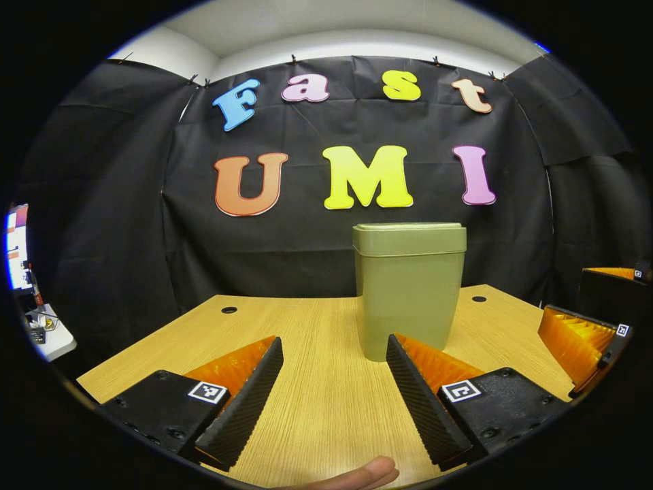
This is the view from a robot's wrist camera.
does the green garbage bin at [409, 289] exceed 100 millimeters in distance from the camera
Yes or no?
Yes.
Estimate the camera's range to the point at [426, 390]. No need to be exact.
69 millimeters.
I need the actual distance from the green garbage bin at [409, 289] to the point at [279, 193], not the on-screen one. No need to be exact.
595 millimeters.
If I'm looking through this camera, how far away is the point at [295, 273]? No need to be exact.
740 millimeters.
